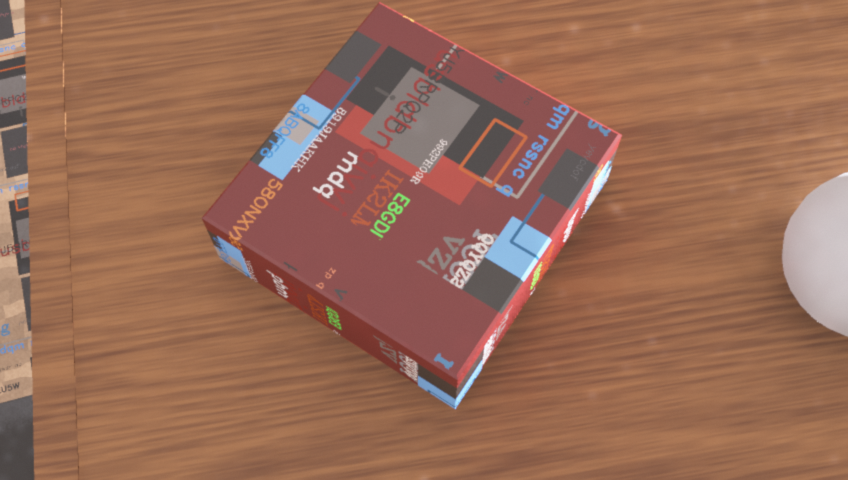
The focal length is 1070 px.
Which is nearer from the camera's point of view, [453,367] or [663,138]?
[453,367]

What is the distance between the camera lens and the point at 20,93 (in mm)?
1900

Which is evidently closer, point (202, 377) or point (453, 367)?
point (453, 367)

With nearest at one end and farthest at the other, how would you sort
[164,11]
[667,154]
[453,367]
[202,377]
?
[453,367] → [202,377] → [667,154] → [164,11]

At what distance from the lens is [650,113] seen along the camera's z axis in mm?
309

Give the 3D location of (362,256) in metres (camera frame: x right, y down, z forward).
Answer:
(-0.015, 0.004, 0.261)

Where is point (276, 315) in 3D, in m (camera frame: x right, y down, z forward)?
(-0.039, 0.020, 0.284)

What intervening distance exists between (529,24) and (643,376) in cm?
11.3

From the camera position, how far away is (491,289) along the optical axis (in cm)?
25.8

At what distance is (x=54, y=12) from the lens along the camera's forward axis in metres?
0.324

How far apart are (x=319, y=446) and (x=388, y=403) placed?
0.021 metres

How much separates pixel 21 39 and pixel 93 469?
1.850m

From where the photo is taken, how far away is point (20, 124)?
1874 mm

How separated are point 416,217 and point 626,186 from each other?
2.70 inches

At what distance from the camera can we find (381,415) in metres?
0.273

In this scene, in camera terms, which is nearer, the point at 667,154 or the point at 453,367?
the point at 453,367

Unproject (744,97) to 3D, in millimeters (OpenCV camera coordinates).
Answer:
(94, -42, 311)

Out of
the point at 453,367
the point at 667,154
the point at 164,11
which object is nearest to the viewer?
the point at 453,367

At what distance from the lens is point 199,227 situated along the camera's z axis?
0.295m

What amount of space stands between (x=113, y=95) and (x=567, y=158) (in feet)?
0.444

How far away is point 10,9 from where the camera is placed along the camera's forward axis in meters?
1.974

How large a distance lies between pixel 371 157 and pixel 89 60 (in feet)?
0.336

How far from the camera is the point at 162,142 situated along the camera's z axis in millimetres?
306
